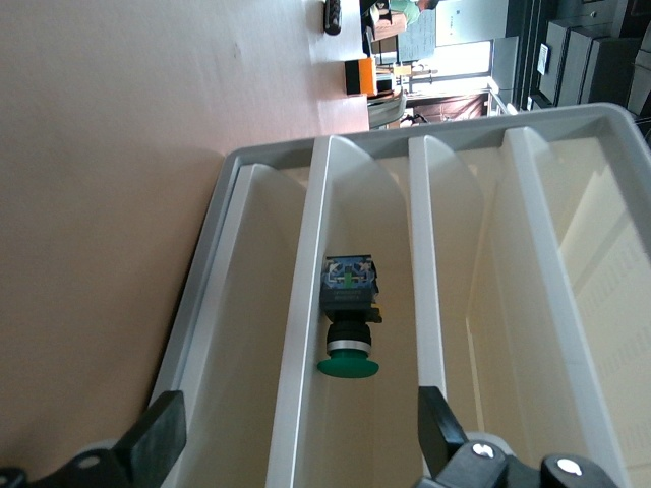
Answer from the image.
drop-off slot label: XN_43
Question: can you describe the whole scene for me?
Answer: a pale plastic bin split up by dividers sits on a smooth, light brownish surface, with a green-topped push button lying in one of its sections. black gripper parts poke in along the bottom edge. further back there's an orange and black object, a bright window and some grey and dark furniture.

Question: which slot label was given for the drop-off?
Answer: slot XN_43

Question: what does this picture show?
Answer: it's a gripper's view of a divided, light-coloured bin with a single green and black push button inside.

Question: Next: the point at column 89, row 313 or the green-capped button at column 348, row 325, which is closer to the camera?
Answer: The point at column 89, row 313, I think.

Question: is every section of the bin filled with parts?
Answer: no, most of the sections look empty.

